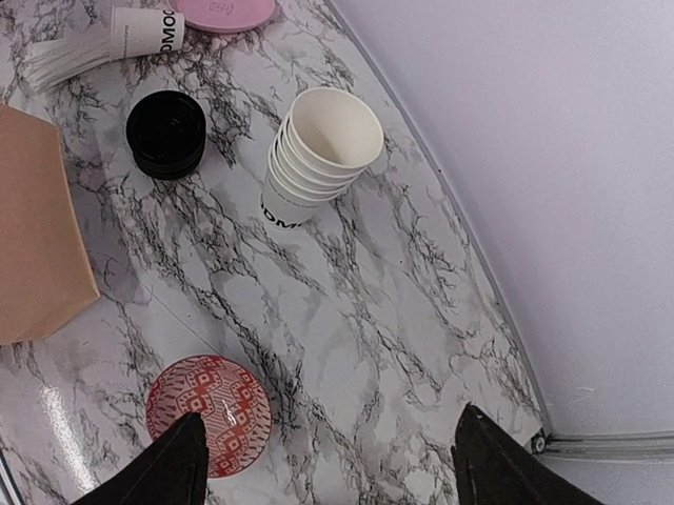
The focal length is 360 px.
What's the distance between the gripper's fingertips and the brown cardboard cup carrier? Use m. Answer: 0.279
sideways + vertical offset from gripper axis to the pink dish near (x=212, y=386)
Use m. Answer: 0.119 left and 0.188 down
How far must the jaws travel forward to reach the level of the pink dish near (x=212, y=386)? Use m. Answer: 0.186
